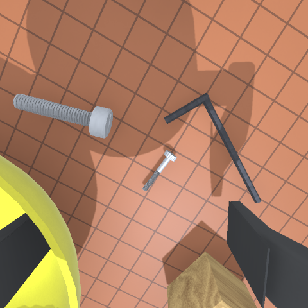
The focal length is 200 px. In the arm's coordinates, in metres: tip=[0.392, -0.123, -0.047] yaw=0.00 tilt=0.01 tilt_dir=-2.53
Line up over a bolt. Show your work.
Bolt: at (160, 169)
Spot straight below the gripper: (142, 202)
Gap right in the picture ≈ 0.012 m
Gap up in the picture ≈ 0.022 m
Picture right, in the arm's axes = (cos(yaw), sin(yaw)) = (cos(0.00), sin(0.00)) = (1.000, 0.000)
Picture up, in the arm's axes = (-sin(yaw), cos(yaw)) = (0.000, 1.000)
Move = gap right × picture right + gap up × picture up = 0.012 × (1.000, 0.000) + 0.022 × (0.000, 1.000) = (0.012, 0.022) m
New position = tip + move = (0.392, -0.123) + (0.012, 0.022) = (0.404, -0.101) m
Distance to move = √(0.012² + 0.022²) = 0.025 m
Lined up already (within 0.02 m)? 0.025 ≥ 0.02, so no
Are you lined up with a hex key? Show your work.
Hex key: at (222, 135)
Spot straight below the gripper: (142, 202)
Gap right in the picture ≈ 0.045 m
Gap up in the picture ≈ 0.039 m
Picture right, in the arm's axes = (cos(yaw), sin(yaw)) = (cos(0.00), sin(0.00)) = (1.000, 0.000)
Picture up, in the arm's axes = (-sin(yaw), cos(yaw)) = (0.000, 1.000)
Move = gap right × picture right + gap up × picture up = 0.045 × (1.000, 0.000) + 0.039 × (0.000, 1.000) = (0.045, 0.039) m
New position = tip + move = (0.392, -0.123) + (0.045, 0.039) = (0.437, -0.084) m
Distance to move = √(0.045² + 0.039²) = 0.060 m
Lined up (within 0.02 m)? 0.060 ≥ 0.02, so no
